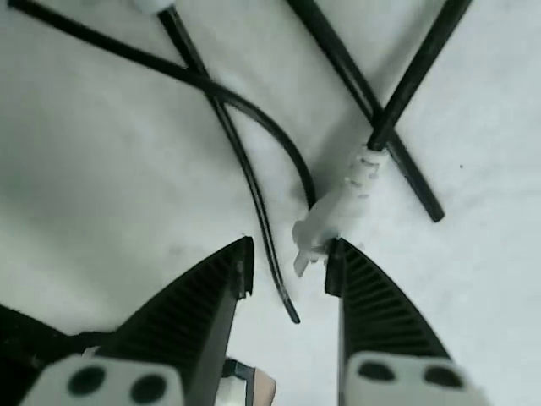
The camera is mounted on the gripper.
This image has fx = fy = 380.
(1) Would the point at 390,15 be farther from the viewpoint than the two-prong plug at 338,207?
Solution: No.
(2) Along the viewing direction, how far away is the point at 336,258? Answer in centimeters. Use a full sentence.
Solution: The camera sees the point at 336,258 at a depth of 11.9cm.
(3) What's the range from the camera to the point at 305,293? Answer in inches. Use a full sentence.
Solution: The point at 305,293 is at a depth of 6.9in.
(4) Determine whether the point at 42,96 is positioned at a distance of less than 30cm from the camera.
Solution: Yes.
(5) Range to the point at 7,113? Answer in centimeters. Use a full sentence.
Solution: The z-distance from the camera to the point at 7,113 is 13.0cm.
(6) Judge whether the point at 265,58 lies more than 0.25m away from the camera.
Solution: No.
